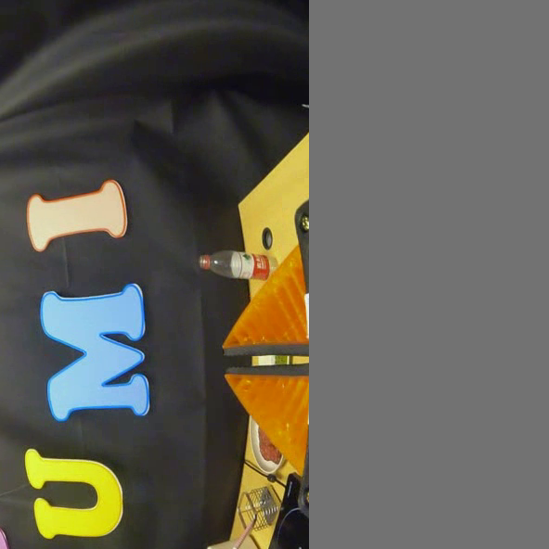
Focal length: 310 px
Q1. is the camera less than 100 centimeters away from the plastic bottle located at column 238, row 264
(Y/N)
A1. Y.

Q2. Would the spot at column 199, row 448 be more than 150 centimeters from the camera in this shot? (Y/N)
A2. N.

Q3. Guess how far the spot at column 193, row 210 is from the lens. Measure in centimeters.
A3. 81.9 centimeters.

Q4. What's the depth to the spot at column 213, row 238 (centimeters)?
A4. 81.9 centimeters.

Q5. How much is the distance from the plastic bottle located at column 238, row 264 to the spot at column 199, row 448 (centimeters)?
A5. 50.6 centimeters.

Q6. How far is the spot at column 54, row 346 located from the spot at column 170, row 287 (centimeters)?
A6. 38.1 centimeters.

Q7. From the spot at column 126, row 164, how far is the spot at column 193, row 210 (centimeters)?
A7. 24.1 centimeters.

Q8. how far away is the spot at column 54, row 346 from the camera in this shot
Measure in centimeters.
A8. 72.9 centimeters.

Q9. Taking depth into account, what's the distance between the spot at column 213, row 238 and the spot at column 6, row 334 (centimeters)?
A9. 70.6 centimeters.

